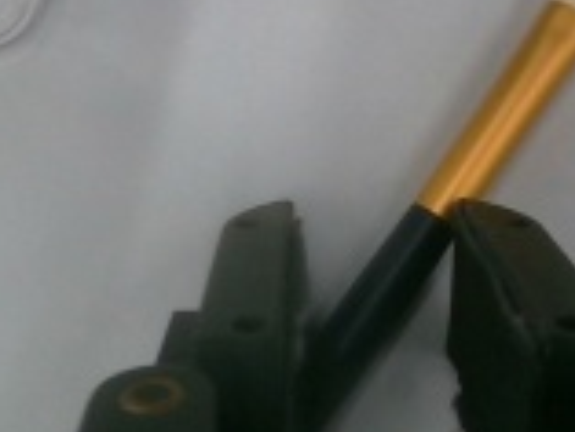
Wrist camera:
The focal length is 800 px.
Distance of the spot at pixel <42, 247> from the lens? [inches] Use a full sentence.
The spot at pixel <42, 247> has a depth from the camera of 4.4 inches.
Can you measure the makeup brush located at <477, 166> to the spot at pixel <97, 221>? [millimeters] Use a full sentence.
The straight-line distance between the makeup brush located at <477, 166> and the spot at pixel <97, 221> is 55 millimeters.
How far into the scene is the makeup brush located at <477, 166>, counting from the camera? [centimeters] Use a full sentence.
In camera coordinates, the makeup brush located at <477, 166> has a depth of 11.2 centimeters.
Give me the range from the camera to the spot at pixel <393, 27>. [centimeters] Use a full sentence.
The camera sees the spot at pixel <393, 27> at a depth of 11.7 centimeters.
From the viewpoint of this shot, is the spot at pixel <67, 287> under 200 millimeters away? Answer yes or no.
yes
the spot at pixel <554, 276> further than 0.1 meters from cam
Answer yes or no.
no
